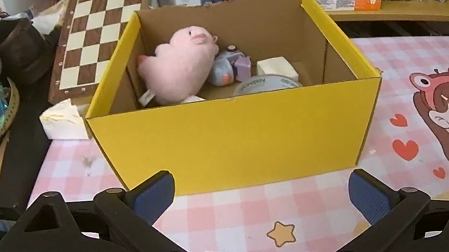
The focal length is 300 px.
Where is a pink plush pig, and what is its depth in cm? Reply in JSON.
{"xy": [178, 67], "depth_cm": 33.7}
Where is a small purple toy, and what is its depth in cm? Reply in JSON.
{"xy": [228, 67], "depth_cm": 38.9}
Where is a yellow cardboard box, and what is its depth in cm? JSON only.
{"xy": [234, 134], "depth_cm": 23.4}
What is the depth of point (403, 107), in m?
0.371
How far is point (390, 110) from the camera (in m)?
0.368
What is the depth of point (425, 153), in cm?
30.8
